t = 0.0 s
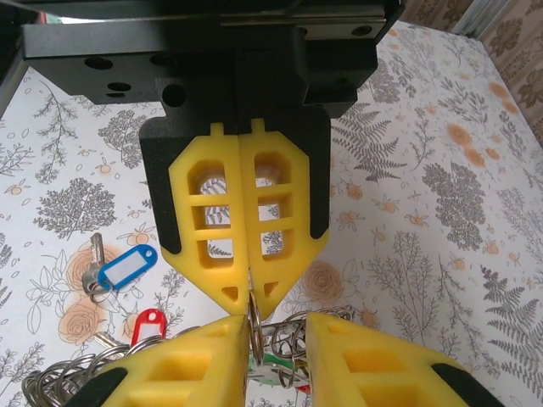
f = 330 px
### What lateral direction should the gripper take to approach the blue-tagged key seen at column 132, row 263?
Left

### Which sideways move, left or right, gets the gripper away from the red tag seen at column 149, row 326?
Right

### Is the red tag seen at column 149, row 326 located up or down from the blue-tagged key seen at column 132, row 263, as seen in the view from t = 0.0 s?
Down

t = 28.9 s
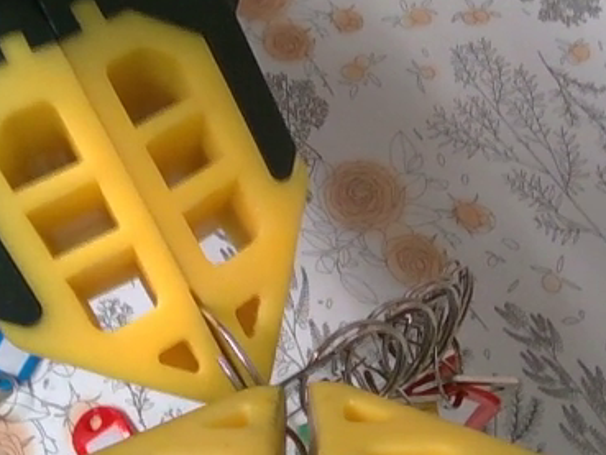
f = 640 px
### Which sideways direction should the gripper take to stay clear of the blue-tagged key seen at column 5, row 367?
Right

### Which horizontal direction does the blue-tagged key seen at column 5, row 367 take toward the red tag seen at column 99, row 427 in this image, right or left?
Right

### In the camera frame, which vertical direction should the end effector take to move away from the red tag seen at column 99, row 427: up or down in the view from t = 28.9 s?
Up

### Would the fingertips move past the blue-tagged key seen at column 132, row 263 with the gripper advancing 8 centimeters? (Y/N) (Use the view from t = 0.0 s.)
N

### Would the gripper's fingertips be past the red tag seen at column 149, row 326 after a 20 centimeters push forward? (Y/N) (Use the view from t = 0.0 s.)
Y

